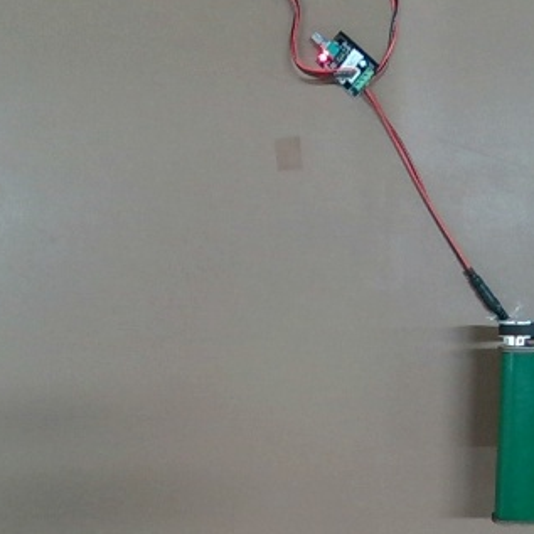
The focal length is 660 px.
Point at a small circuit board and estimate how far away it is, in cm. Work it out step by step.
Position in the image: (342, 58)
Endpoints: (316, 34), (368, 82)
Size in the image = sqrt((368 - 316)^2 + (82 - 34)^2) = 71 px
True size ≈ 6.5 cm
Depth = focal length * true size / size in the image = 660 * 6.5 / 71 = 60.4 cm
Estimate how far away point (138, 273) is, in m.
0.618
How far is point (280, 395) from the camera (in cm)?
63.2
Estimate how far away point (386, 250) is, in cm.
61.5
